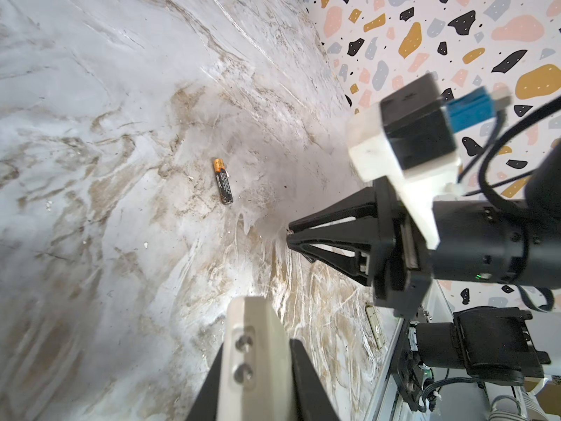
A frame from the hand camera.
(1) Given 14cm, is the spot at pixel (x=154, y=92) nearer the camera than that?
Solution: No.
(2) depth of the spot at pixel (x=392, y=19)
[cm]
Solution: 60.4cm.
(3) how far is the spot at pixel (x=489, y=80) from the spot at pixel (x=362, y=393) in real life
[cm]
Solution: 62.5cm.
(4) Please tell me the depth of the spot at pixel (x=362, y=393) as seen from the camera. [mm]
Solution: 286mm.
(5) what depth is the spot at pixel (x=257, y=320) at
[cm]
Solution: 7.4cm.
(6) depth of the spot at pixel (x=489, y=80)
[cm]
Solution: 55.0cm.
